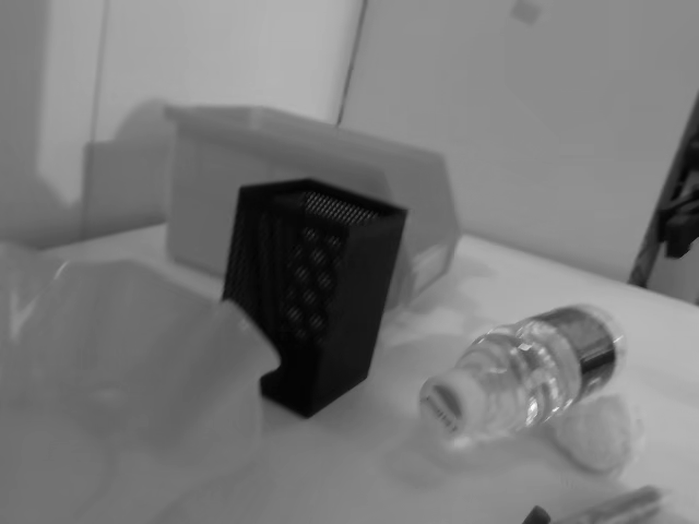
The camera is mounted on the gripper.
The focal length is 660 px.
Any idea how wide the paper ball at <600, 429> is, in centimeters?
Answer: 4.3 cm
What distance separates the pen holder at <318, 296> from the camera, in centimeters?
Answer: 34.3 cm
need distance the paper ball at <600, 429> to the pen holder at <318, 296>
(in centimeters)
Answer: 17.1 cm
